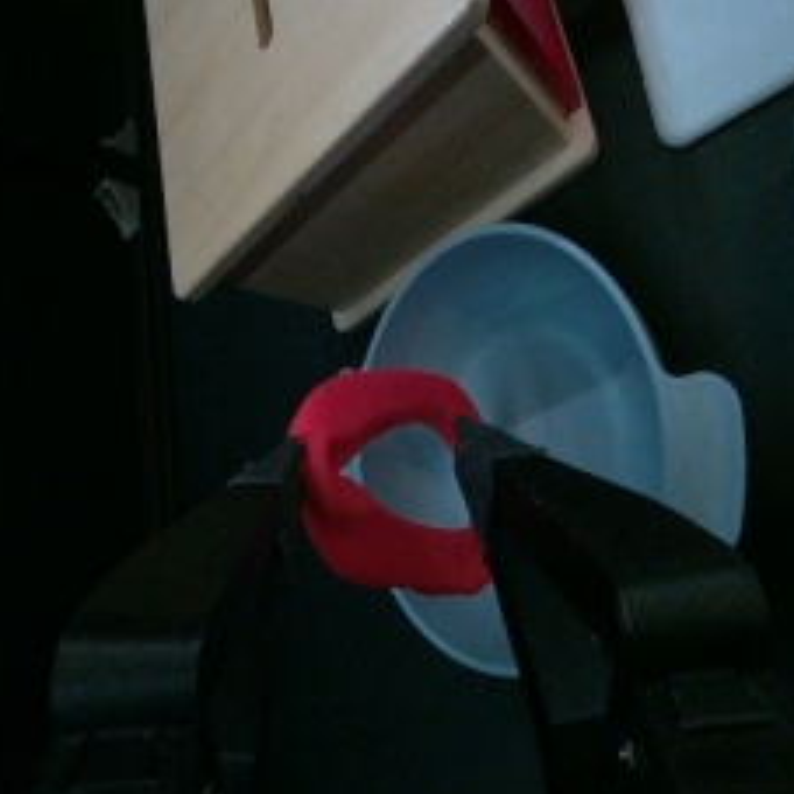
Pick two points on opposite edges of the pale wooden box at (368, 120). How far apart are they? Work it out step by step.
Real size ≈ 19.0 cm
Edge pixels: (159, 120), (589, 120)
Size in the image = 589 − 159 = 430 px
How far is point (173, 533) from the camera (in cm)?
9.5
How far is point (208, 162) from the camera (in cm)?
22.6
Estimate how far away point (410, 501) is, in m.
0.255
